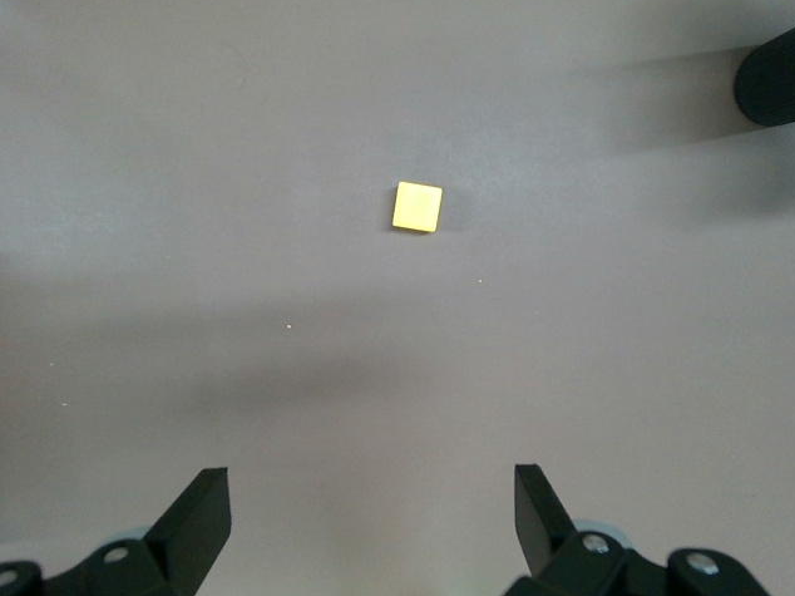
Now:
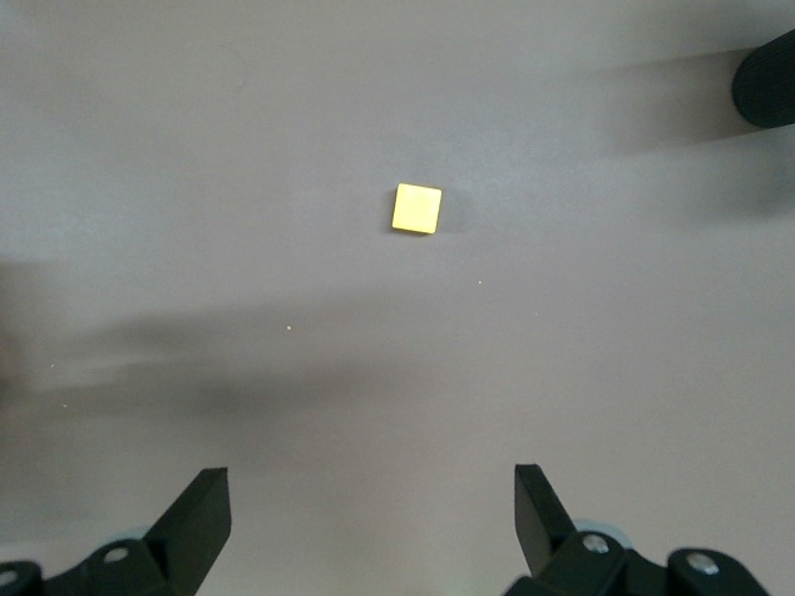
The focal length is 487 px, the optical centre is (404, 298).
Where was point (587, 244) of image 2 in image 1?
[588, 242]
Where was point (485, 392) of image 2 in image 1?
[486, 391]
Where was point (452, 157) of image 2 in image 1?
[452, 155]
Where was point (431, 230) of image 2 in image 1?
[432, 228]
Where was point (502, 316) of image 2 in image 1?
[502, 315]
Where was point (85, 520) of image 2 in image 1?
[84, 519]
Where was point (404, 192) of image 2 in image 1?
[404, 190]
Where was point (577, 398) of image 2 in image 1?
[578, 397]
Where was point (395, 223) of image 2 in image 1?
[396, 222]
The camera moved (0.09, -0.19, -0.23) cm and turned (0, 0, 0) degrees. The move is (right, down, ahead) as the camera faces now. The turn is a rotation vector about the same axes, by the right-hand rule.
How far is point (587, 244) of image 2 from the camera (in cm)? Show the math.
Same point in image 1: (588, 242)
Lens distortion: small
Corrected for the turn = (588, 242) rotated by (0, 0, 0) degrees = (588, 242)
Shift in y = 242 − 244 = -2 px, too small to triangulate
Estimated depth ≈ 59.5 cm
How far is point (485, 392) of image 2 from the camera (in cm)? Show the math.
Same point in image 1: (486, 391)
Lens distortion: small
Corrected for the turn = (486, 391) rotated by (0, 0, 0) degrees = (486, 391)
Shift in x = 486 − 485 = 1 px, too small to triangulate
Estimated depth ≈ 62.3 cm
